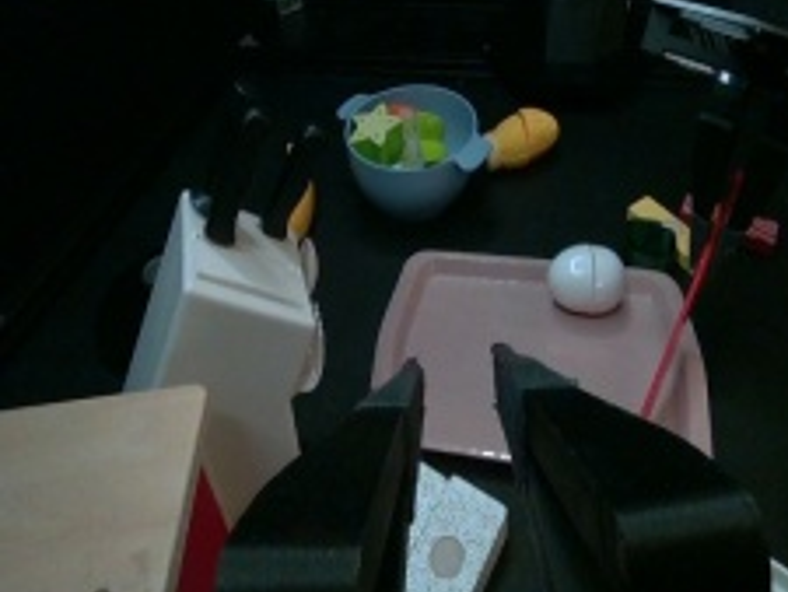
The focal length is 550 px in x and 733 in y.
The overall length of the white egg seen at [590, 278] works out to 5.9 cm.
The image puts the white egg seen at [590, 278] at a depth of 41.3 cm.
